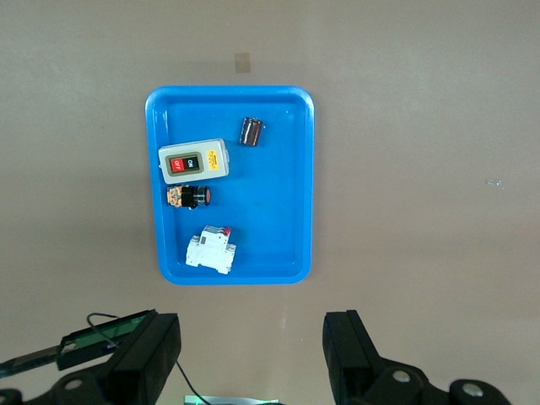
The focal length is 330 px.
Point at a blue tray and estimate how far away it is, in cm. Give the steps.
Location: (263, 200)
Endpoints: (229, 86), (229, 283)
Size in the image = 283 − 86 = 197 px
Physical size ≈ 32.9 cm
Depth = focal length × physical size / size in the image = 330 × 32.9 / 197 = 55.1 cm
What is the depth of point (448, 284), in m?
0.61
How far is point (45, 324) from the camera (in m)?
0.62
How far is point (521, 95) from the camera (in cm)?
53.6
